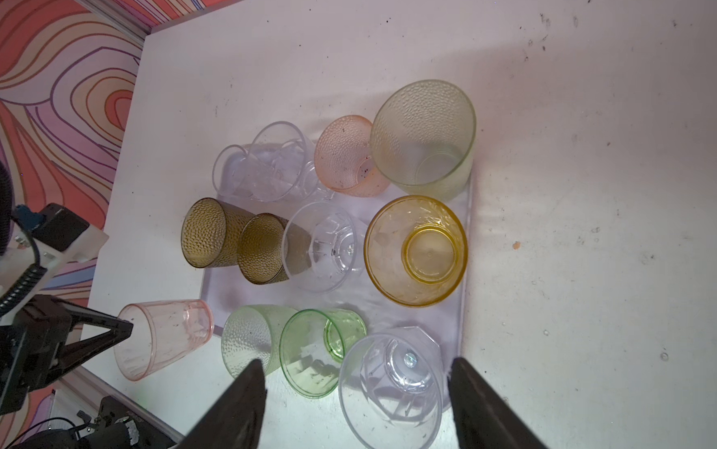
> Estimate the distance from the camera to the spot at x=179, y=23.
Roughly 583 mm
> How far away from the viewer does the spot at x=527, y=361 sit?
Roughly 256 mm
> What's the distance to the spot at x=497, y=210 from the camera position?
Roughly 281 mm
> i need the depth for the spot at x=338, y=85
Roughly 383 mm
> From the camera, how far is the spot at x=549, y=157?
Roughly 269 mm
